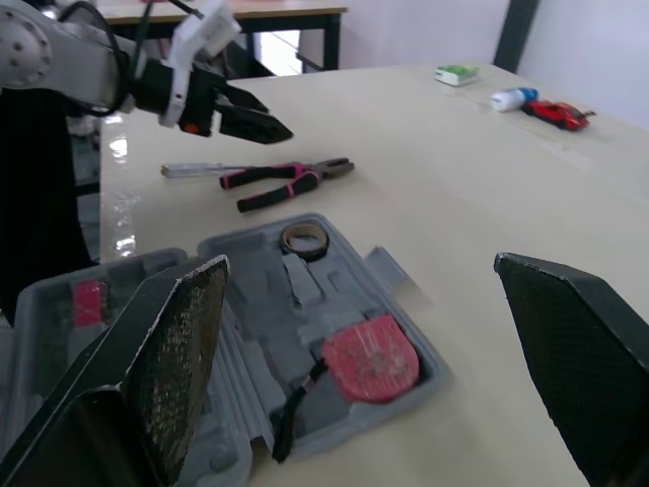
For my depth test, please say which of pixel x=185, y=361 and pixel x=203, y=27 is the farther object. pixel x=203, y=27
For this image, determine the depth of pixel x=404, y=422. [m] 0.245
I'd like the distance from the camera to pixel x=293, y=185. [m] 0.436
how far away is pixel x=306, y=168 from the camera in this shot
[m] 0.462
